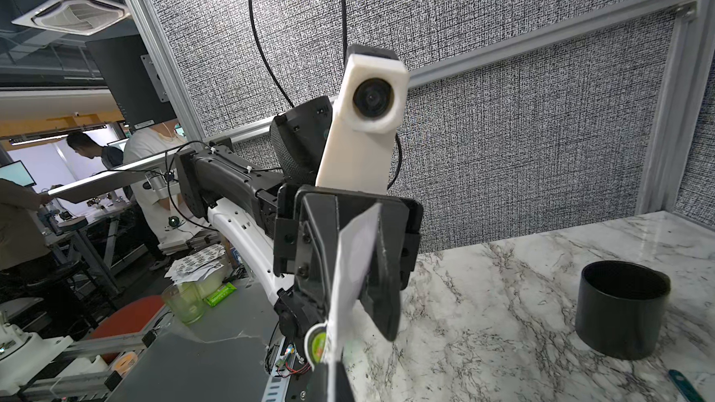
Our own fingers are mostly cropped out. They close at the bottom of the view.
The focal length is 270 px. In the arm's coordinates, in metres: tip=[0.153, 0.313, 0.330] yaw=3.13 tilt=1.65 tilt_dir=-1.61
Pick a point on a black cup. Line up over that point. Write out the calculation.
Black cup: pixel (619, 303)
Where the gripper would land: below the picture
Error right in the picture ~ 0.326 m
Error up in the picture ~ 0.216 m
Picture right, in the arm's axes = (cos(yaw), sin(yaw)) = (cos(3.13), sin(3.13)) = (-1.000, 0.012)
Picture up, in the arm's axes = (-sin(yaw), cos(yaw)) = (-0.012, -1.000)
Move = error right * picture right + error up * picture up = 0.326 * (-1.000, 0.012) + 0.216 * (-0.012, -1.000) = (-0.329, -0.212) m
Goal = tip + move = (0.153, 0.313) + (-0.329, -0.212) = (-0.176, 0.101) m
Distance to move = sqrt((-0.329)**2 + (-0.212)**2) = 0.391 m
Lined up already (within 0.02 m)? 0.391 >= 0.02, so no
